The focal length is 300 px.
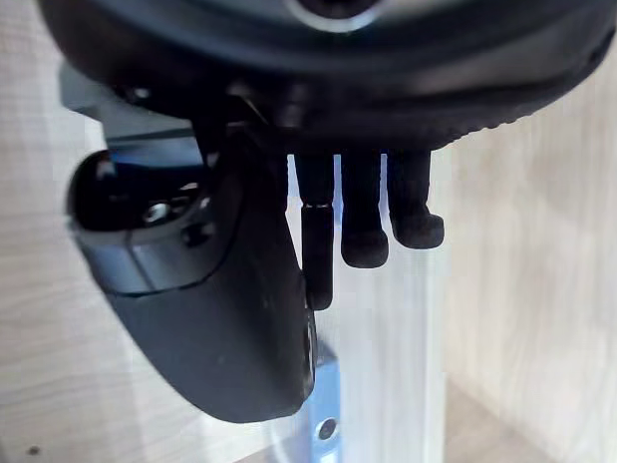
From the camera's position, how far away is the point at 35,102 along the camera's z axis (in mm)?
287

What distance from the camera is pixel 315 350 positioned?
0.322ft

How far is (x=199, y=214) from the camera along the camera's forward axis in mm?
47

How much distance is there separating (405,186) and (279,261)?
0.08 m

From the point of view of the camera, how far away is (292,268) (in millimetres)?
71

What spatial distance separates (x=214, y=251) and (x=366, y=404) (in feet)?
1.06

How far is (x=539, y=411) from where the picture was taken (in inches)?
19.87

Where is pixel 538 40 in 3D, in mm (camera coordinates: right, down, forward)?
(32, -27, 41)

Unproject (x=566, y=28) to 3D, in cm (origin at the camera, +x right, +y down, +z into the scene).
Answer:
(3.6, -2.8, 4.0)

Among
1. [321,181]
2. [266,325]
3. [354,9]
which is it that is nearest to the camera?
[354,9]

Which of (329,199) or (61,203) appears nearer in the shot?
(329,199)

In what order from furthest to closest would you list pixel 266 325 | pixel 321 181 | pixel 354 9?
1. pixel 321 181
2. pixel 266 325
3. pixel 354 9

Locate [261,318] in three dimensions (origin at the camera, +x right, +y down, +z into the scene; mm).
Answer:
(-10, 18, 62)

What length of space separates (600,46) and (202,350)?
0.09 metres

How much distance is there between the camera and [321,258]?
0.396 ft

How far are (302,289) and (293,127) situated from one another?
0.133 feet

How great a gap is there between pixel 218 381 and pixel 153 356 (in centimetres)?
1.6

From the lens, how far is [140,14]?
38 mm

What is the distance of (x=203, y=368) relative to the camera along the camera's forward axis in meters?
0.06

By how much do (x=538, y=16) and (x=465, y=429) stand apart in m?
0.69

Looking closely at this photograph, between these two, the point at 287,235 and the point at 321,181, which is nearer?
the point at 287,235

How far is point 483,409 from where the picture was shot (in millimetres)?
585

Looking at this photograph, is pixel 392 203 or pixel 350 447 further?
pixel 350 447
